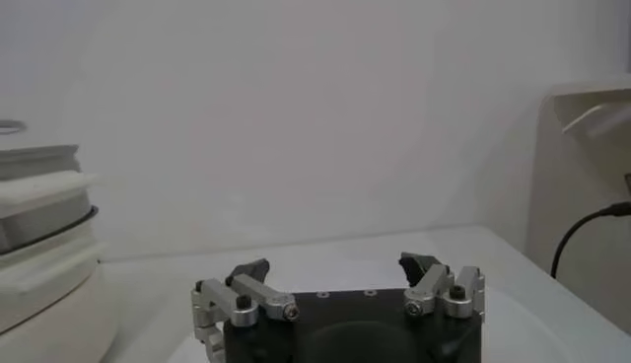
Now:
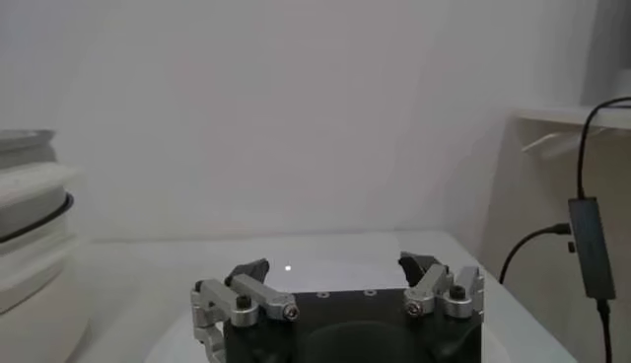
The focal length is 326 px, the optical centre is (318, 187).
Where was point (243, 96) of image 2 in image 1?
[260, 101]
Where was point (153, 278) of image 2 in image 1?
[182, 288]
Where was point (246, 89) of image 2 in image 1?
[263, 93]
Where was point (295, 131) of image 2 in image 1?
[314, 132]
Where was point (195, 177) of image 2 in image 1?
[219, 186]
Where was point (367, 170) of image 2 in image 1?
[392, 165]
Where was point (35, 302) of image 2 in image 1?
[63, 308]
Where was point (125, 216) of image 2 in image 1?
[156, 230]
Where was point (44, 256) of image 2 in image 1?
[66, 260]
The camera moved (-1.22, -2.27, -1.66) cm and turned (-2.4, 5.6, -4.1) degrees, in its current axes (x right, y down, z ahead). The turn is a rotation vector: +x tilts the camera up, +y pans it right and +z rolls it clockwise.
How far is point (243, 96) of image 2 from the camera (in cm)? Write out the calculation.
In image 1: (260, 101)
Lens distortion: small
Corrected for the turn = (260, 101) rotated by (2.4, -5.6, 4.1) degrees = (233, 79)
Disparity in y = 79 - 96 = -17 px
Pixels from centre = 79 - 187 = -108 px
Depth = (focal length * move down - pixels from centre * move ahead) / disparity = (326 * (-2.27) - (-108) * (-1.66)) / (-17) = (-740.02 - 179.28) / (-17) = -919.3 / (-17) = 54.1 cm
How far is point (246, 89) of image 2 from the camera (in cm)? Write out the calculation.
In image 1: (263, 93)
Lens distortion: small
Corrected for the turn = (263, 93) rotated by (2.4, -5.6, 4.1) degrees = (236, 71)
Disparity in y = 71 - 89 = -18 px
Pixels from centre = 71 - 187 = -116 px
Depth = (focal length * move down - pixels from centre * move ahead) / disparity = (326 * (-2.27) - (-116) * (-1.66)) / (-18) = (-740.02 - 192.56) / (-18) = -932.58 / (-18) = 51.8 cm
